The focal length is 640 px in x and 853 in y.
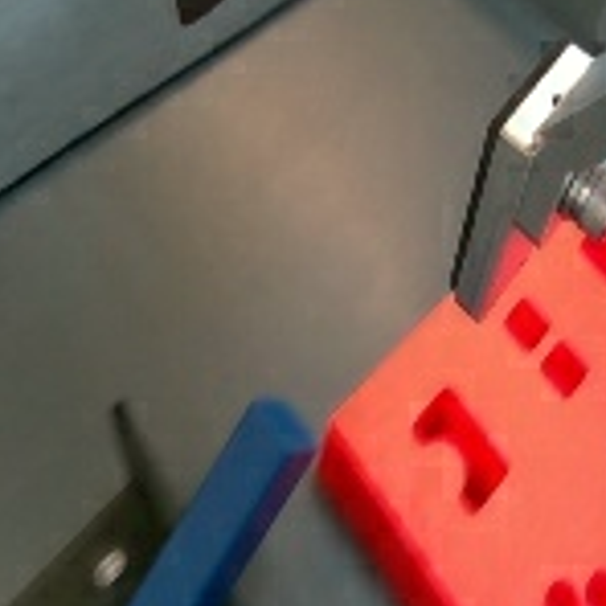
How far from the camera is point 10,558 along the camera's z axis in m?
0.316

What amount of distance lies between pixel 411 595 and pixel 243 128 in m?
0.249

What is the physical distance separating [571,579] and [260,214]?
232mm

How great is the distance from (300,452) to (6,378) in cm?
19.9

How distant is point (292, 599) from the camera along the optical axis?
0.323m

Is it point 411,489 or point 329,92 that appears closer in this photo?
point 411,489

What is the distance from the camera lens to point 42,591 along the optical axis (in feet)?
1.002

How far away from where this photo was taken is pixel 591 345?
0.338m

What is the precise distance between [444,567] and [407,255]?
6.51 inches

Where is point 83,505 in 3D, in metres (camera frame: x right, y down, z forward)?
(-0.111, 0.077, 0.329)

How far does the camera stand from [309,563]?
0.331 m

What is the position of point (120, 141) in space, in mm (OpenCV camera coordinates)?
(-122, -81, 421)

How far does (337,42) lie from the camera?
0.479 metres

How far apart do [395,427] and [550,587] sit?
8.5cm

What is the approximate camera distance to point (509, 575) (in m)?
0.287

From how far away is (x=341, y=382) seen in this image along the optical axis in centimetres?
37.1

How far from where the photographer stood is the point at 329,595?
0.325 meters

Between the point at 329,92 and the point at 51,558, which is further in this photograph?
the point at 329,92

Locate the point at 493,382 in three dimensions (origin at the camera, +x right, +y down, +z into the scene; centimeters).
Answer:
(9.5, 3.0, 32.3)

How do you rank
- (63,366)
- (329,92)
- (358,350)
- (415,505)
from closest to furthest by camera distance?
(415,505) < (63,366) < (358,350) < (329,92)

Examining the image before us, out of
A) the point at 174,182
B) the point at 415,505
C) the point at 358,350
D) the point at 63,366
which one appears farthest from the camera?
the point at 174,182

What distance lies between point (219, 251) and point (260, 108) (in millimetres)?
96

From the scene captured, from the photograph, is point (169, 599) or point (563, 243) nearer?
point (169, 599)
